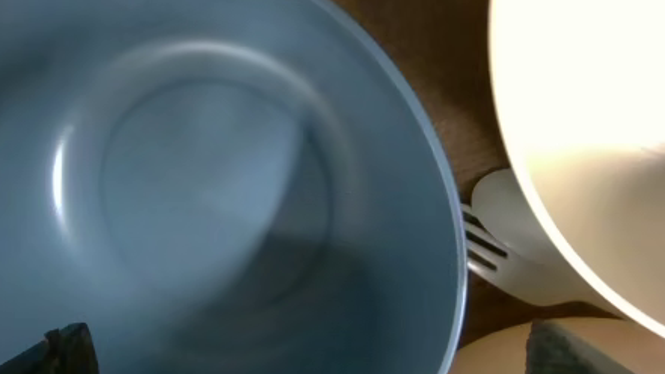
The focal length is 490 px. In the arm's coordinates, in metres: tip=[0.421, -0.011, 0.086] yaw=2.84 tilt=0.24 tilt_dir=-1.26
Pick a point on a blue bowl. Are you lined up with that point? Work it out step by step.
Blue bowl: at (154, 171)
Spot straight below the gripper: (334, 209)
Gap right in the image ~ -0.070 m
Gap up in the image ~ 0.013 m
Image right, in the arm's axes = (cos(yaw), sin(yaw)) = (cos(2.84), sin(2.84)) = (-0.955, 0.297)
Image up, in the arm's axes = (-sin(yaw), cos(yaw)) = (-0.297, -0.955)
Move = gap right * image right + gap up * image up = -0.070 * (-0.955, 0.297) + 0.013 * (-0.297, -0.955) = (0.063, -0.033) m
Target = tip + move = (0.421, -0.011) + (0.063, -0.033) = (0.484, -0.044) m
Length of the move = sqrt(0.063**2 + (-0.033)**2) = 0.071 m
Lined up (within 0.02 m)? 0.071 >= 0.02, so no
